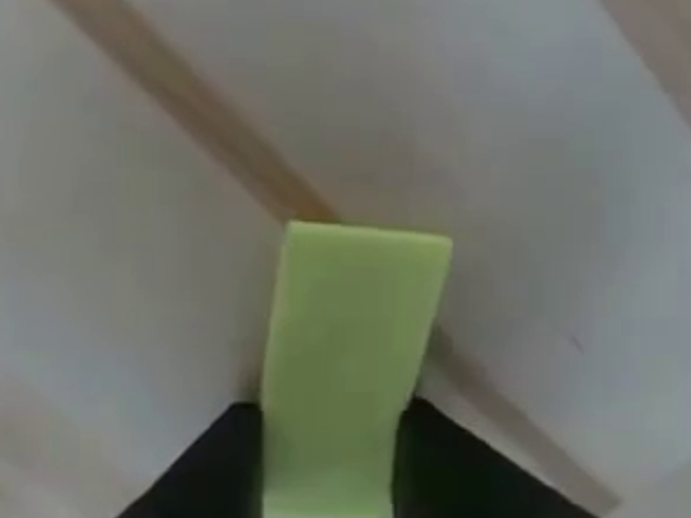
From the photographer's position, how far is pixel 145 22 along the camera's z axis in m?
0.07

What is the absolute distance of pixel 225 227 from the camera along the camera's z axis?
0.09 meters

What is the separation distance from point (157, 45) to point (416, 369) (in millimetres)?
48

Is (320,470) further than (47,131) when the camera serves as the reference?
Yes

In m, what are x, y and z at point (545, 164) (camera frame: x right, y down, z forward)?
(0.021, -0.010, 0.086)

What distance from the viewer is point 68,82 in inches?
3.02

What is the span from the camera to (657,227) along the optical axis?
3.57 inches

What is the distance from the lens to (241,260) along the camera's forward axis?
0.286 ft

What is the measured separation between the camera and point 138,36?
2.99 inches

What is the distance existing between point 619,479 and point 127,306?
6.9 cm

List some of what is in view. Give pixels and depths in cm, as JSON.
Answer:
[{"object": "small yellow-green eraser", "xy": [341, 348], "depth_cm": 9.2}]

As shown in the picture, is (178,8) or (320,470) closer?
(178,8)

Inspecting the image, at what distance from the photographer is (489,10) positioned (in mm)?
79

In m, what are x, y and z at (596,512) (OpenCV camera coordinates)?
(0.022, 0.023, 0.070)

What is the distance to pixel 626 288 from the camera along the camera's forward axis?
0.308ft

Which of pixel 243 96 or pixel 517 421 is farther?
pixel 517 421

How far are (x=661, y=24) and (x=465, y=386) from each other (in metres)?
0.05
